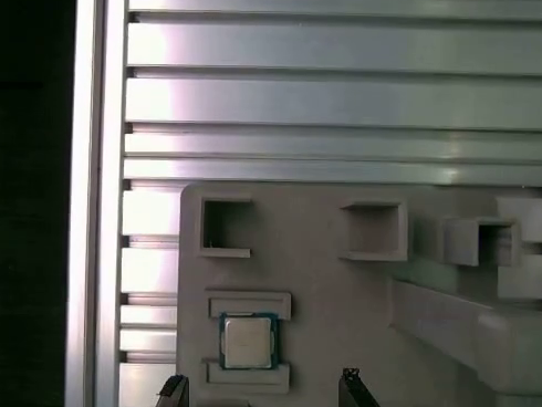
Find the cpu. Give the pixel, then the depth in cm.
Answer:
(248,341), 27.9 cm

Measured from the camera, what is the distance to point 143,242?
301mm

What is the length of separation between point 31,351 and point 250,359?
1.06m

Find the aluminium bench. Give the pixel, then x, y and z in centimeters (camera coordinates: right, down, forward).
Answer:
[329, 92], at (4.0, -7.8, 31.4)

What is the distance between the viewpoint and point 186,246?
29.5cm

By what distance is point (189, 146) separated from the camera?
12.03 inches

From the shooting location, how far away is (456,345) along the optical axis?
212 millimetres

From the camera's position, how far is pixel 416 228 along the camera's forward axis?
30.6 centimetres

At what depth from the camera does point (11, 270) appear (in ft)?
3.61

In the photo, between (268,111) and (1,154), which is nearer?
(268,111)

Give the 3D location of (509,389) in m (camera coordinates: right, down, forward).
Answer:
(0.087, 0.068, 0.162)

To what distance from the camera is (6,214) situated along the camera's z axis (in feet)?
3.65

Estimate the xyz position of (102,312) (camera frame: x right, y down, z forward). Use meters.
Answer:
(-0.117, 0.076, 0.293)

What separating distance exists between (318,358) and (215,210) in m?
0.12

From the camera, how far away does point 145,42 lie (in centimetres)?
30.7

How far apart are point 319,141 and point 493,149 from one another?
0.12 meters

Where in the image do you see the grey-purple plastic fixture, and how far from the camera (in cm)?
[329, 279], 29.9 cm

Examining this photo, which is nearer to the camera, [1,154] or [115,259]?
[115,259]

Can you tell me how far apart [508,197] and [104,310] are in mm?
294
